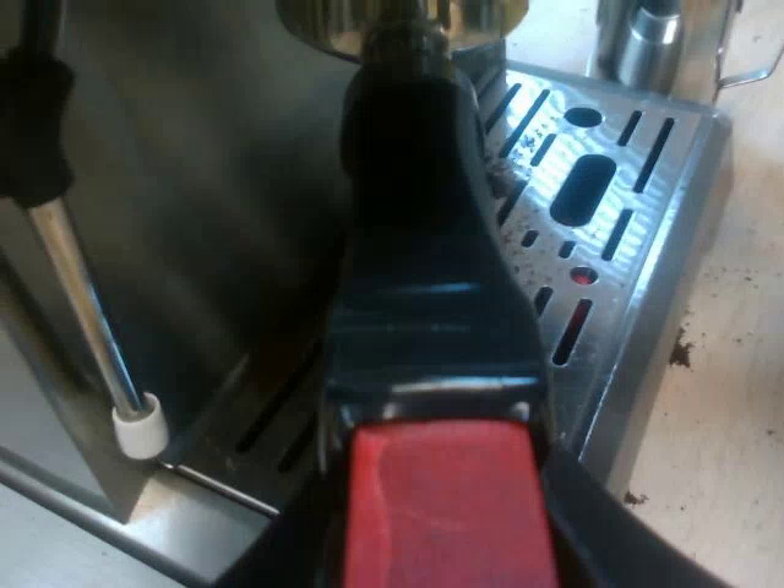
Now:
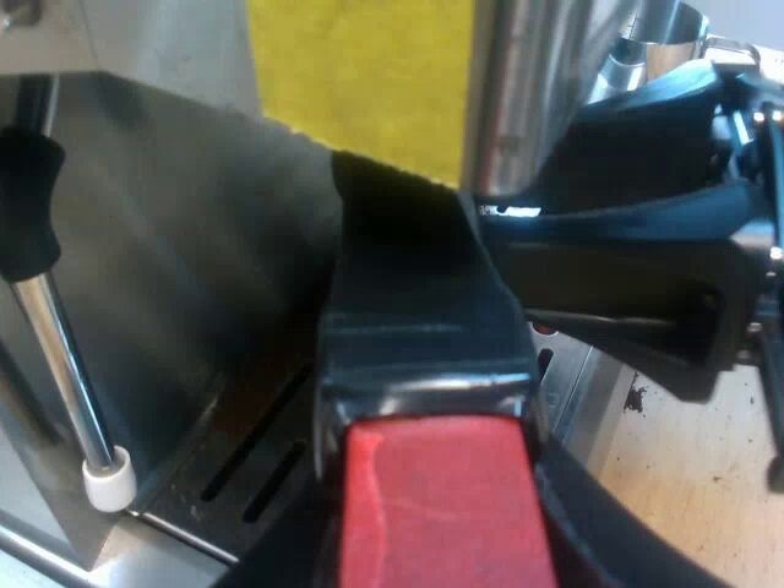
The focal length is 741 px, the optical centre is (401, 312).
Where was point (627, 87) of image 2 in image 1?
[663, 40]
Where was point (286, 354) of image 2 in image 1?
[317, 312]
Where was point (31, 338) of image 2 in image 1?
[52, 275]
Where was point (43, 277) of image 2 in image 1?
[58, 204]
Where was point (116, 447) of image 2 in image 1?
[146, 394]
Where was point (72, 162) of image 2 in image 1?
[85, 92]
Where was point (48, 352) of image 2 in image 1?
[69, 288]
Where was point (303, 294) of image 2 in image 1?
[333, 253]
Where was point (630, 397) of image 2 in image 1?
[675, 353]
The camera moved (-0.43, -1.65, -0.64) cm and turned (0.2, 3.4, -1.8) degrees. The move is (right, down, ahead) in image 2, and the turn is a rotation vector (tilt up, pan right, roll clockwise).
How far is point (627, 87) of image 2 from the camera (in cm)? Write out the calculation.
Match in image 1: (663, 40)
Lens distortion: small
Corrected for the turn = (663, 40) rotated by (-0.2, -3.4, 1.8) degrees = (622, 56)
Disparity in y = 56 − 87 = -31 px
Pixels from centre = 56 − 312 = -256 px
Depth = (focal length × move down − pixels from centre × move ahead) ÷ disparity = (741 × (-1.65) − (-256) × (-0.64)) ÷ (-31) = (-1222.65 − 163.84) ÷ (-31) = -1386.49 ÷ (-31) = 44.7 cm
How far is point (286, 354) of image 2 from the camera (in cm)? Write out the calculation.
Match in image 1: (317, 312)
Lens distortion: small
Corrected for the turn = (317, 312) rotated by (-0.2, -3.4, 1.8) degrees = (272, 311)
Disparity in y = 311 − 354 = -43 px
Pixels from centre = 311 − 312 = -1 px
Depth = (focal length × move down − pixels from centre × move ahead) ÷ disparity = (741 × (-1.65) − (-1) × (-0.64)) ÷ (-43) = (-1222.65 − 0.64) ÷ (-43) = -1223.29 ÷ (-43) = 28.4 cm
